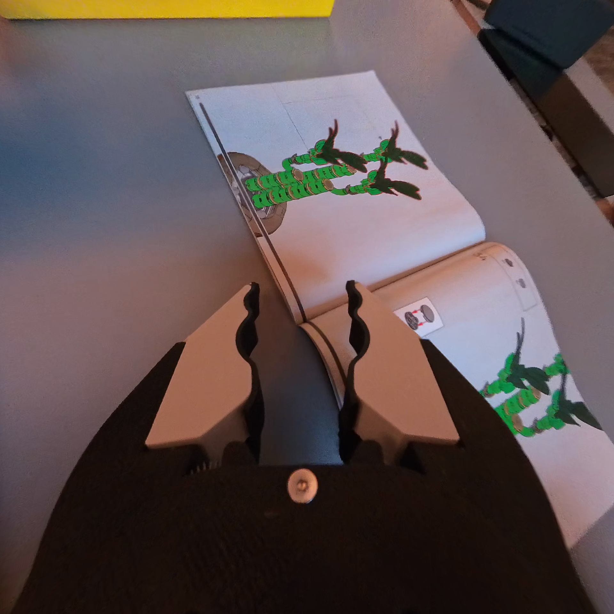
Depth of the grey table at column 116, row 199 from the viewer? That's 16.0 cm.
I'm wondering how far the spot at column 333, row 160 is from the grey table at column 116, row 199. Around 15.5 cm.
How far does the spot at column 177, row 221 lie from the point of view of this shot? Estimated at 16.4 cm.
